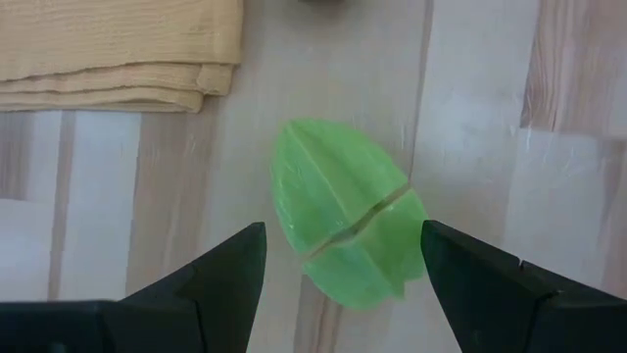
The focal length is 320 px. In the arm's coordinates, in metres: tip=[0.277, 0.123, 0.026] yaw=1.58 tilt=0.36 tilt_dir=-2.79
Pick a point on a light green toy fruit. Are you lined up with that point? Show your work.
Light green toy fruit: at (347, 202)
Spot straight below the gripper: (345, 232)
Error right in the image ≈ 0.001 m
Error up in the image ≈ 0.011 m
Image right, in the arm's axes = (cos(yaw), sin(yaw)) = (cos(1.58), sin(1.58)) = (-0.009, 1.000)
Image up, in the arm's axes = (-sin(yaw), cos(yaw)) = (-1.000, -0.009)
Move = error right * image right + error up * image up = 0.001 * (-0.009, 1.000) + 0.011 * (-1.000, -0.009) = (-0.011, 0.001) m
Target = tip + move = (0.277, 0.123) + (-0.011, 0.001) = (0.266, 0.124) m
Length of the move = sqrt((-0.011)^2 + 0.001^2) = 0.011 m
Lined up (within 0.02 m)? 0.011 < 0.02, so yes
